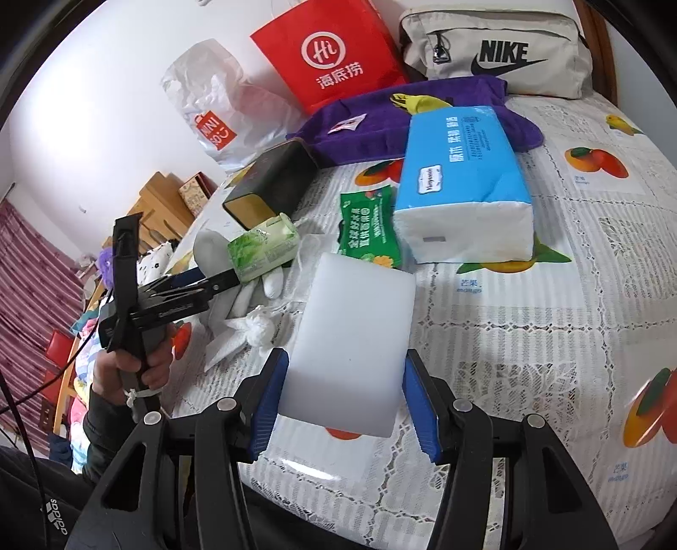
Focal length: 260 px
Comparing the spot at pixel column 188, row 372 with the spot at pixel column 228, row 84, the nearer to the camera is the spot at pixel column 188, row 372.
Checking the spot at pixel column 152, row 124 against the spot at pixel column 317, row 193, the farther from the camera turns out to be the spot at pixel column 152, row 124.
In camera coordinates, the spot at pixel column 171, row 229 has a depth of 1.011 m.
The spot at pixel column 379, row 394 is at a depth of 0.102 m.
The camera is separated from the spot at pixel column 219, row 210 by 0.468 m.
